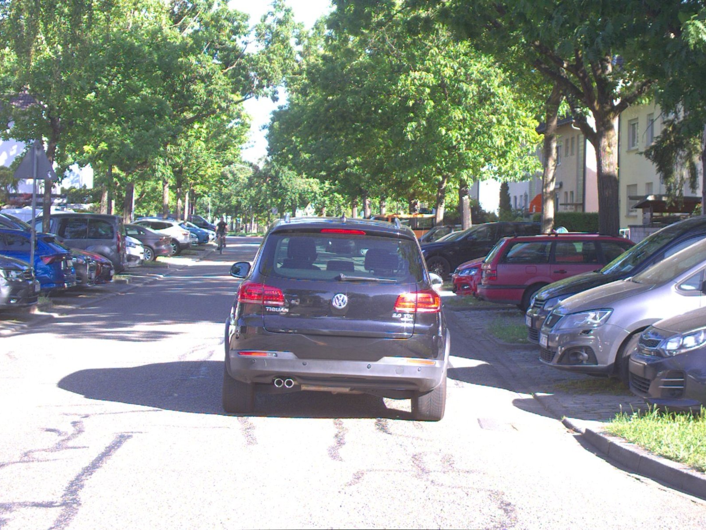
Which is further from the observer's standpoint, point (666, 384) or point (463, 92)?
point (463, 92)

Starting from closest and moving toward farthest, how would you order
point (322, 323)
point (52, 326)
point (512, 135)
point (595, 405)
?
point (322, 323), point (595, 405), point (52, 326), point (512, 135)

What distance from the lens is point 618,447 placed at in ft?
37.1

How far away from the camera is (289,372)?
36.9ft

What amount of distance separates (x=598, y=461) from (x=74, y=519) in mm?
4372

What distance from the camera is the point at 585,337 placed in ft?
49.1

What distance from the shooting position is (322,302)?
11.4 meters

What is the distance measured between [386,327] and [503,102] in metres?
48.2

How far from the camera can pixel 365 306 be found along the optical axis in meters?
11.4

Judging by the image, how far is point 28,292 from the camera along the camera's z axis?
24585mm

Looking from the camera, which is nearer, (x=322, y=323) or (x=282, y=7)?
(x=322, y=323)

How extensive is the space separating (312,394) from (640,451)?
8.26ft

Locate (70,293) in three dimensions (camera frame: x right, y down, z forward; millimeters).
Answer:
(-5439, 535, 29137)

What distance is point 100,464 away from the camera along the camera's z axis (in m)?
9.95

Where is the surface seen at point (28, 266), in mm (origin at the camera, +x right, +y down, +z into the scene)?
(-5273, 32, 24631)

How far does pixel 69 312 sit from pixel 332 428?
654 inches

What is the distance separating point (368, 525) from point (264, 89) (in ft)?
174

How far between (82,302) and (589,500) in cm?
2325

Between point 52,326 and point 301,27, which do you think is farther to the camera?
point 301,27

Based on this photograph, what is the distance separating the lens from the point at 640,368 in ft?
43.2

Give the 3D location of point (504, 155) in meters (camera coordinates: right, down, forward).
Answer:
(5.54, -3.97, 55.37)

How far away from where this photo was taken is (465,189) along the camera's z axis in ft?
214

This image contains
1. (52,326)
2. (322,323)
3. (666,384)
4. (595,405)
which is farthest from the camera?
(52,326)
